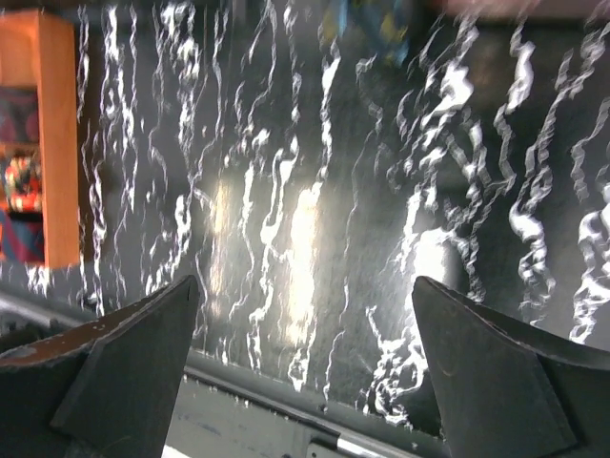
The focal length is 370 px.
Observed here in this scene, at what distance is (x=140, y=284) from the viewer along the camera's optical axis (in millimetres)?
528

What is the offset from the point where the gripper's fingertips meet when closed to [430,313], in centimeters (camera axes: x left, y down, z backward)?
(-4.3, 0.8, 2.2)

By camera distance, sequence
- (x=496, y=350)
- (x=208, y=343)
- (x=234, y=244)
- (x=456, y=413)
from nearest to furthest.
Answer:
(x=496, y=350), (x=456, y=413), (x=234, y=244), (x=208, y=343)

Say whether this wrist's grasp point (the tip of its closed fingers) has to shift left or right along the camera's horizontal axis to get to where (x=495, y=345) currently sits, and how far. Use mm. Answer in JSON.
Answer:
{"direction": "right", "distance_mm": 44}

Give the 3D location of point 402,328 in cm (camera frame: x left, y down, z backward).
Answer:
(-9.7, 9.9, -38.6)

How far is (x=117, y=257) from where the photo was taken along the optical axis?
540mm

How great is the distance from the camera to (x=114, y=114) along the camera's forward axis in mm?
511

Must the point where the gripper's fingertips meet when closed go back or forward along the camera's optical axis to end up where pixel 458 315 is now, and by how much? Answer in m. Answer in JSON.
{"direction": "back", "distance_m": 0.046}

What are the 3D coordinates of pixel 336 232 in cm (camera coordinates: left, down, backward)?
(-3.0, -0.1, -40.2)

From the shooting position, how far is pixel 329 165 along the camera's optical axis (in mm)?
397

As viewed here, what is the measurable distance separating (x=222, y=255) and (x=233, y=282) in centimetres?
3.7

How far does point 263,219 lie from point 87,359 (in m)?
0.364

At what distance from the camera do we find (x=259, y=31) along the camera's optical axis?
41.1 cm

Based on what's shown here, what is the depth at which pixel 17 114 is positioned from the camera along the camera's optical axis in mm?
487

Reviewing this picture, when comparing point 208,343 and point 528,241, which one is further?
point 208,343

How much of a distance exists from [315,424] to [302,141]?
32.9 centimetres

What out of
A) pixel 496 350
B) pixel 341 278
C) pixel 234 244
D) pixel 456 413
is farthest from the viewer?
pixel 234 244

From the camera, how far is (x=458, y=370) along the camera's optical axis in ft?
0.342

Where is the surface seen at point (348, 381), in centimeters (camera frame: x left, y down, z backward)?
(-4.4, 16.6, -41.8)

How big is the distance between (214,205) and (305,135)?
14.5 centimetres

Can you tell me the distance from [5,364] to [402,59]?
0.375m

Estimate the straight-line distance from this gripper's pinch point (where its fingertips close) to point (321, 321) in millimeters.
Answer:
285

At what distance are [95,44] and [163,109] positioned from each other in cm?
15.2

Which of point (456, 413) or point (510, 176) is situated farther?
point (510, 176)

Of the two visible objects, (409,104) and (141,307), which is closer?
(141,307)

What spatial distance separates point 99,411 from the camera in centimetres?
8.0

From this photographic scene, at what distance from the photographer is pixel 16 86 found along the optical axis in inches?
20.05
